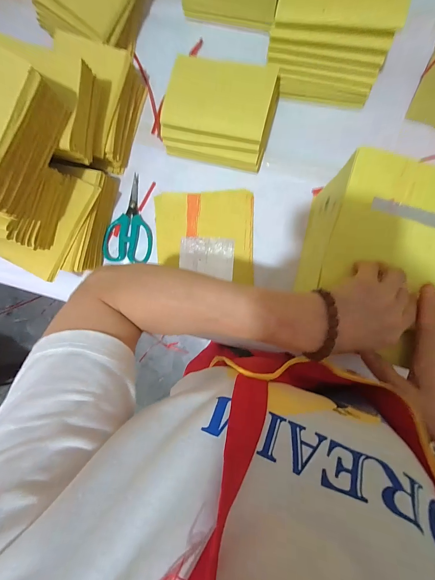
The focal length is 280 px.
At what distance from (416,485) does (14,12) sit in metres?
0.886

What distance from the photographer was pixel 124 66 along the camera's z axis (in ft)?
1.438

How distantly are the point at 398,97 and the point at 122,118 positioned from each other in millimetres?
449

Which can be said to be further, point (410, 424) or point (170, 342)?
point (170, 342)

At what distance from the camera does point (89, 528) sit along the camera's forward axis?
0.138 meters

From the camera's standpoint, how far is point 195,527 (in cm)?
14.3

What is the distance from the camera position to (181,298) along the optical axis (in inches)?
9.24

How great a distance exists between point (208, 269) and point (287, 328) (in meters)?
0.256

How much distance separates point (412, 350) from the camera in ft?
0.930

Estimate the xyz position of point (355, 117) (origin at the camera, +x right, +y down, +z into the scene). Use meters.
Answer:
(0.222, -0.278, 0.453)

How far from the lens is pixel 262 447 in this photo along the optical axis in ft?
0.592

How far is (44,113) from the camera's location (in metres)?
0.333

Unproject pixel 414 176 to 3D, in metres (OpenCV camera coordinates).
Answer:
(0.217, -0.125, 0.311)

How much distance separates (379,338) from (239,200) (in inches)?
12.44

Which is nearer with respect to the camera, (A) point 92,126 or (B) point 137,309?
(B) point 137,309

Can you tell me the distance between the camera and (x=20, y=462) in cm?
14.9

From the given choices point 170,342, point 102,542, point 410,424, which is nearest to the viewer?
point 102,542

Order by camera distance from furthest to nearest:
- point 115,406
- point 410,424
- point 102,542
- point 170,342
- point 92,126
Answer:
1. point 170,342
2. point 92,126
3. point 410,424
4. point 115,406
5. point 102,542

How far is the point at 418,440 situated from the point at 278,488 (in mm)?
123

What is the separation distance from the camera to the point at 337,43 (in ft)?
1.311

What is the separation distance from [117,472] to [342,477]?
0.135 metres

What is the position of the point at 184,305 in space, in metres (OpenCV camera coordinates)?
(-0.027, 0.013, 0.233)

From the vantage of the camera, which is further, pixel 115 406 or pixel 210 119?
pixel 210 119
